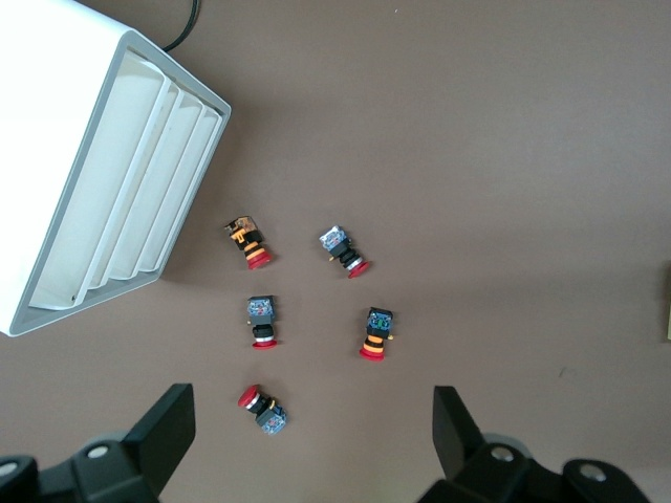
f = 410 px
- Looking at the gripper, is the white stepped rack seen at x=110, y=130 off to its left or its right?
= left
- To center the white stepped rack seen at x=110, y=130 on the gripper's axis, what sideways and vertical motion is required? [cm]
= 19.5 left; 15.7 up
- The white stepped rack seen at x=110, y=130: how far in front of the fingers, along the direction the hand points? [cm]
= 21.1
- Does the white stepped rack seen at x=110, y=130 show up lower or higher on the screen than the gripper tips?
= higher
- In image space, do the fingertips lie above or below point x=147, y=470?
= above
